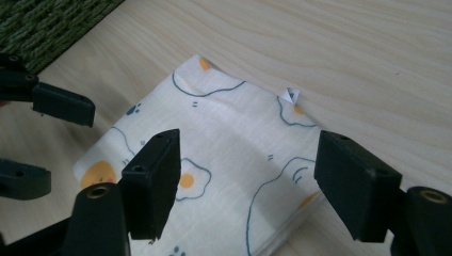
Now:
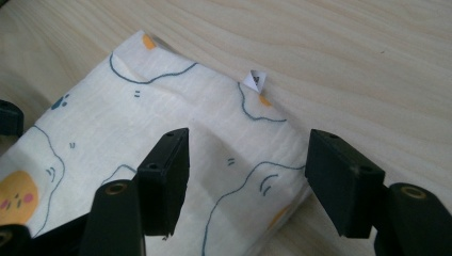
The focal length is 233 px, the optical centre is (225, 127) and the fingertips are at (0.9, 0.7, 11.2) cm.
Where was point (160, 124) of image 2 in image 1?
[214, 128]
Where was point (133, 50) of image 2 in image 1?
[192, 70]
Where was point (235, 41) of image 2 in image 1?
[271, 63]
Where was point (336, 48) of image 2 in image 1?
[357, 70]
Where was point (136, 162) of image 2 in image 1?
[195, 157]
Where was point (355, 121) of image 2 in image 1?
[373, 129]
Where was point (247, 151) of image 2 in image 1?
[283, 149]
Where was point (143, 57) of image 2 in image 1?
[201, 75]
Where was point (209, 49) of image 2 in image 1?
[250, 70]
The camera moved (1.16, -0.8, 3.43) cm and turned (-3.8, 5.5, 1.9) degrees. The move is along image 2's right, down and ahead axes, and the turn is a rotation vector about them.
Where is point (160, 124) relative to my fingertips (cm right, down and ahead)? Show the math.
Match in image 1: (214, 128)
Lens distortion: small
Corrected for the turn = (214, 128) rotated by (3.8, -5.5, -1.9) degrees = (191, 113)
Parallax in x = 191 - 160 = 31 px
Pixels from centre = 191 - 225 = -34 px
Depth = (focal length * move right - pixels from centre * move ahead) / parallax = (233 * 1.16 - (-34) * 3.43) / 31 = (270.28 - (-116.62)) / 31 = 386.9 / 31 = 12.5 cm
Right of the camera = (x - centre x) * depth / focal length = (160 - 225) * 12.5 / 233 = -3.5 cm
Down from the camera = (y - centre y) * depth / focal length = (124 - 127) * 12.5 / 233 = -0.2 cm
From the fingertips = (right, down, depth) - fingertips = (-3.5, -0.2, 12.5) - (0.9, 0.7, 11.2) = (-4.4, -0.9, 1.3) cm
Between the fingers? maybe
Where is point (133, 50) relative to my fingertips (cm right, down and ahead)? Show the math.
Match in image 1: (192, 70)
Lens distortion: small
Corrected for the turn = (192, 70) rotated by (3.8, -5.5, -1.9) degrees = (166, 54)
Parallax in x = 166 - 133 = 33 px
Pixels from centre = 166 - 225 = -59 px
Depth = (focal length * move right - pixels from centre * move ahead) / parallax = (233 * 1.16 - (-59) * 3.43) / 33 = (270.28 - (-202.37)) / 33 = 472.65 / 33 = 14.3 cm
Right of the camera = (x - centre x) * depth / focal length = (133 - 225) * 14.3 / 233 = -5.6 cm
Down from the camera = (y - centre y) * depth / focal length = (50 - 127) * 14.3 / 233 = -4.7 cm
From the fingertips = (right, down, depth) - fingertips = (-5.6, -4.7, 14.3) - (0.9, 0.7, 11.2) = (-6.5, -5.4, 3.1) cm
Between the fingers? no
